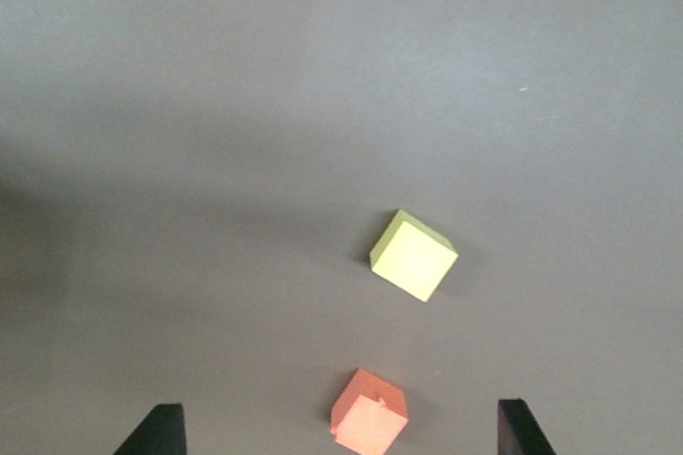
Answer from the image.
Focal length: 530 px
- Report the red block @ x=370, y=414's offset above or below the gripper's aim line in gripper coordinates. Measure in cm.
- Move 19.3 centimetres down.
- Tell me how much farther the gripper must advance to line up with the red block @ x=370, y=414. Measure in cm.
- Roughly 36.8 centimetres ahead of the tips.
